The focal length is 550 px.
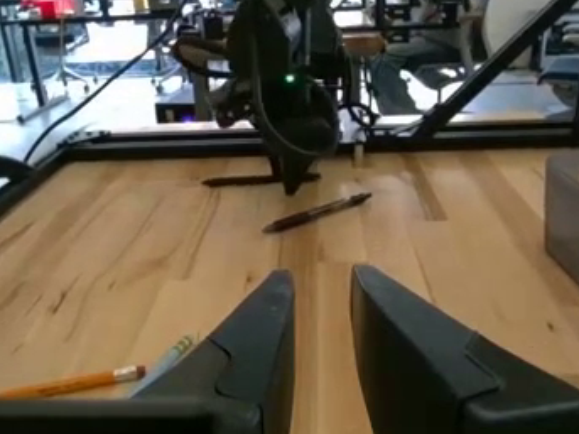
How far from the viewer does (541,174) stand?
649 mm

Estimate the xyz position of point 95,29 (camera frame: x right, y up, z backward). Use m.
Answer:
(-1.318, 1.270, -3.605)

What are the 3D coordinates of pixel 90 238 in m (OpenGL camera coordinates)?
(-0.201, -0.022, -0.545)

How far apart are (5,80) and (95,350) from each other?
164.74 inches

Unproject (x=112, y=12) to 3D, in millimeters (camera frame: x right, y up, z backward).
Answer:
(-1172, 1348, -3510)

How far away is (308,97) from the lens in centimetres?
53.4

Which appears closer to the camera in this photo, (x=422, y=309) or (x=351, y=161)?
(x=422, y=309)

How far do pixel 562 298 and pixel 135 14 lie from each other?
11.573 feet

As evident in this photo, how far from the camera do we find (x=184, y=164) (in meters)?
0.73

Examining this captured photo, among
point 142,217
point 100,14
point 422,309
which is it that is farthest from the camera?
point 100,14

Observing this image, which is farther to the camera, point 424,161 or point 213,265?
point 424,161

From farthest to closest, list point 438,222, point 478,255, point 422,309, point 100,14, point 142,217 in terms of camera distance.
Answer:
point 100,14 → point 142,217 → point 438,222 → point 478,255 → point 422,309

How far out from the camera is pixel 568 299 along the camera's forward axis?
42.2 cm

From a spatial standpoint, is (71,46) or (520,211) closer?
(520,211)

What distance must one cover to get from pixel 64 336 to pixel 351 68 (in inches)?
18.99

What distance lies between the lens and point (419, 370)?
0.230 ft

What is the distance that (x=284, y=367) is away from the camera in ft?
0.26

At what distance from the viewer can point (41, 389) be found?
348 millimetres

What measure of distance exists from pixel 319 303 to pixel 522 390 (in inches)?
14.69

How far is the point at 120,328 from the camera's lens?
16.14 inches

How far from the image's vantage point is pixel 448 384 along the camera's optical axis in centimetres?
6.3

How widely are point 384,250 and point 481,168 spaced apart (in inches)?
9.72

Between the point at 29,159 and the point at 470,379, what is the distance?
749 mm
